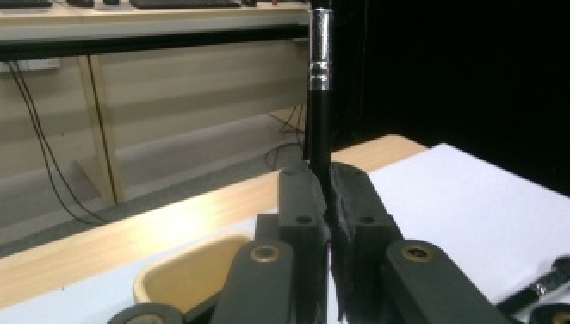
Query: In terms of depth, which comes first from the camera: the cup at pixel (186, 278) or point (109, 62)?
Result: the cup at pixel (186, 278)
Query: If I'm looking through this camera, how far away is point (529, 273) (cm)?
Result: 38.5 cm
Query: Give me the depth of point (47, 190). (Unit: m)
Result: 1.421 m
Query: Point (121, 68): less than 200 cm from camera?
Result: yes
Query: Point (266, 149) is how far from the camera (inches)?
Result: 79.9 in
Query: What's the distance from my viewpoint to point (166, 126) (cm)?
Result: 154.0 cm
